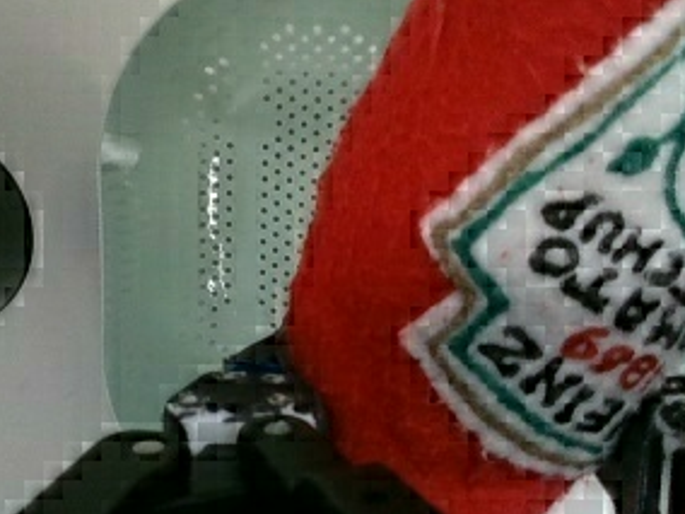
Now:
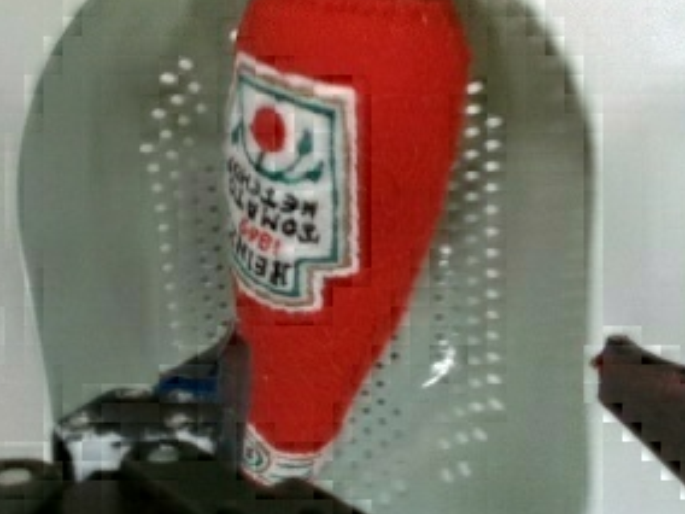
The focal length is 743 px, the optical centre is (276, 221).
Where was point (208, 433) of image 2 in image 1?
on the gripper
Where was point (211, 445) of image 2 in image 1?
on the gripper
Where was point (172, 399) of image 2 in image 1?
on the gripper
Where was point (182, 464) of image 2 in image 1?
on the gripper
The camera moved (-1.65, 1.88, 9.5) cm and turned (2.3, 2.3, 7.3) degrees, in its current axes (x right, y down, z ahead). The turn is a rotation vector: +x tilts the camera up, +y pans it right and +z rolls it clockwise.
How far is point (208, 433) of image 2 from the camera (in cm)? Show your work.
In image 1: it moves with the camera, so can't triangulate
Depth by eye ≈ 11.3 cm
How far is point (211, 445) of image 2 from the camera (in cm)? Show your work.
In image 1: it moves with the camera, so can't triangulate
Depth by eye ≈ 11.2 cm
